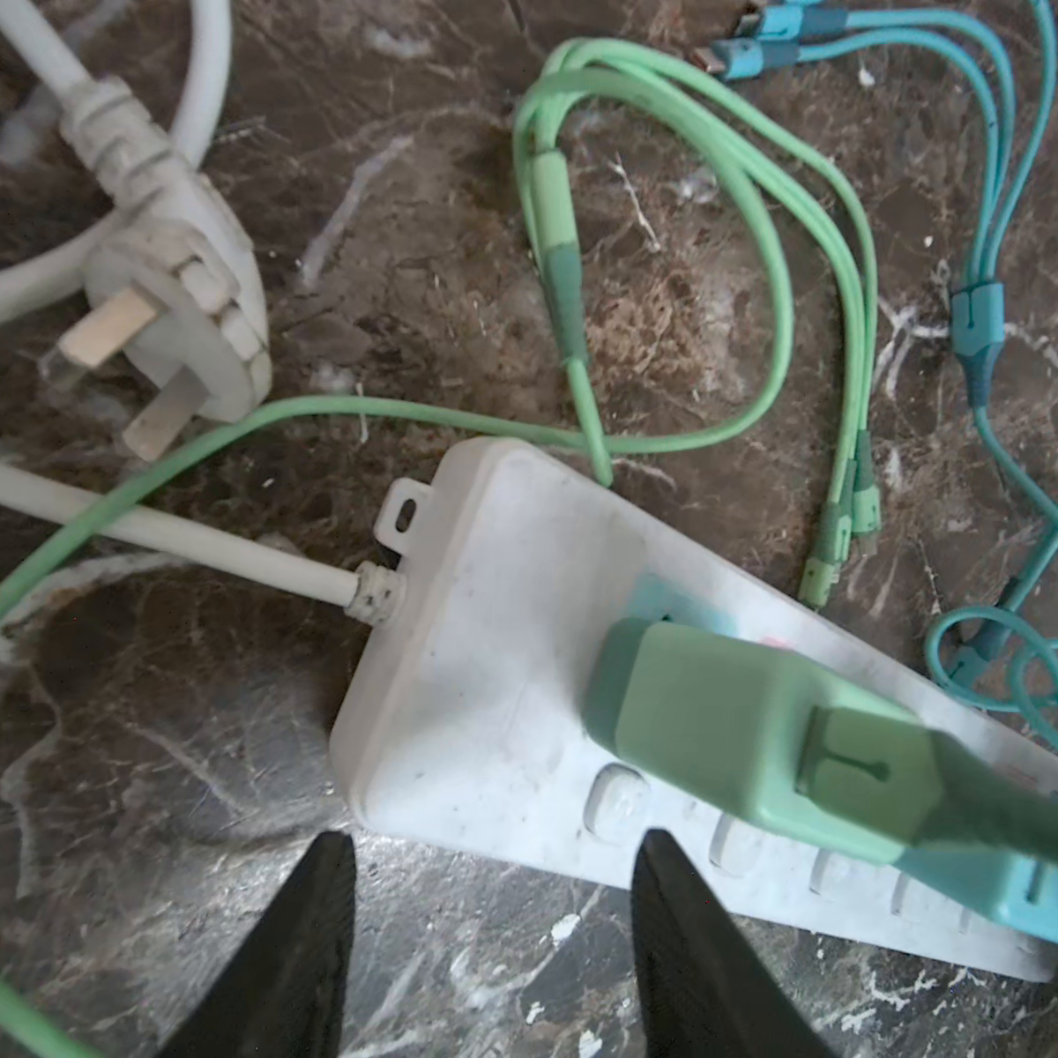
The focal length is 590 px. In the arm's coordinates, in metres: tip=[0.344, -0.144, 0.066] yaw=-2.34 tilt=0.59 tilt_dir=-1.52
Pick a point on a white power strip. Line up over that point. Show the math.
White power strip: at (467, 758)
Going straight down, the gripper lands at: (443, 794)
Error right in the image ≈ 0.005 m
Error up in the image ≈ 0.006 m
Image right, in the arm's axes = (cos(yaw), sin(yaw)) = (cos(-2.34), sin(-2.34)) = (-0.696, -0.718)
Image up, in the arm's axes = (-sin(yaw), cos(yaw)) = (0.718, -0.696)
Move = error right × image right + error up × image up = 0.005 × (-0.696, -0.718) + 0.006 × (0.718, -0.696) = (0.001, -0.008) m
New position = tip + move = (0.344, -0.144) + (0.001, -0.008) = (0.345, -0.152) m
Length of the move = √(0.001² + (-0.008)²) = 0.008 m
Lined up to begin with (within 0.02 m)? 0.008 < 0.02, so yes
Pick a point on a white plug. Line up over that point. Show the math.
White plug: at (174, 284)
Going straight down, the gripper lands at: (443, 794)
Error right in the image ≈ -0.045 m
Error up in the image ≈ 0.087 m
Image right, in the arm's axes = (cos(yaw), sin(yaw)) = (cos(-2.34), sin(-2.34)) = (-0.696, -0.718)
Image up, in the arm's axes = (-sin(yaw), cos(yaw)) = (0.718, -0.696)
Move = error right × image right + error up × image up = -0.045 × (-0.696, -0.718) + 0.087 × (0.718, -0.696) = (0.094, -0.028) m
New position = tip + move = (0.344, -0.144) + (0.094, -0.028) = (0.438, -0.172) m
Length of the move = √(0.094² + (-0.028)²) = 0.098 m
Lined up to begin with (within 0.02 m)? 0.098 ≥ 0.02, so no
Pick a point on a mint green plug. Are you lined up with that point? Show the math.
Mint green plug: at (703, 703)
Going straight down, the gripper lands at: (443, 794)
Error right in the image ≈ 0.039 m
Error up in the image ≈ 0.020 m
Image right, in the arm's axes = (cos(yaw), sin(yaw)) = (cos(-2.34), sin(-2.34)) = (-0.696, -0.718)
Image up, in the arm's axes = (-sin(yaw), cos(yaw)) = (0.718, -0.696)
Move = error right × image right + error up × image up = 0.039 × (-0.696, -0.718) + 0.020 × (0.718, -0.696) = (-0.013, -0.042) m
New position = tip + move = (0.344, -0.144) + (-0.013, -0.042) = (0.331, -0.186) m
Length of the move = √((-0.013)² + (-0.042)²) = 0.044 m
Lined up (within 0.02 m)? 0.044 ≥ 0.02, so no
